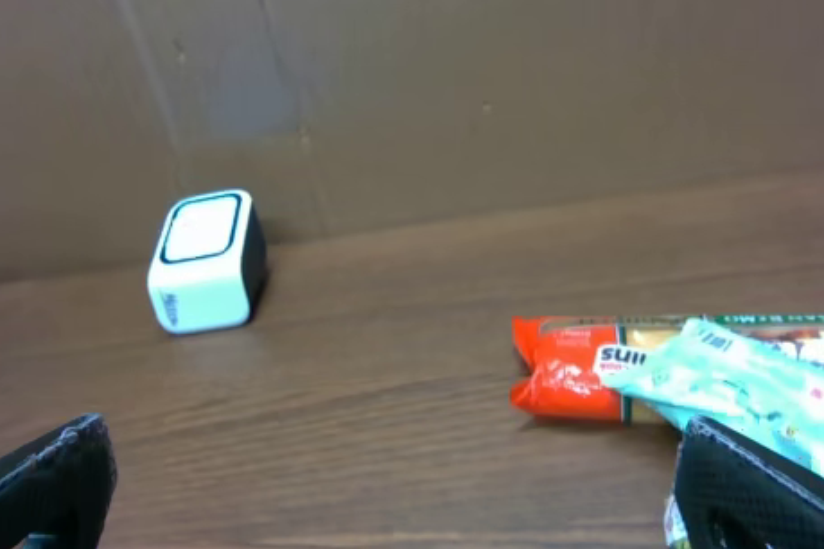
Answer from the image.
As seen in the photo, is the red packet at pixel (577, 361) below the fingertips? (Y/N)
N

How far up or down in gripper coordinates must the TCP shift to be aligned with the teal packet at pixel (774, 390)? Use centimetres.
Down 11.6 cm

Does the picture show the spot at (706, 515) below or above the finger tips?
Below

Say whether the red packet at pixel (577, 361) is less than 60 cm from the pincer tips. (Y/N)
Y

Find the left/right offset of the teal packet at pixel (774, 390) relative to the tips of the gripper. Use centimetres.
Right 18.7 cm

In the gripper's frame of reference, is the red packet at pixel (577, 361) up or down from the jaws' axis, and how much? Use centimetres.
Down 14.4 cm

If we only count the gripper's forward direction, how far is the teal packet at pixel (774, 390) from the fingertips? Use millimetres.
About 156 mm

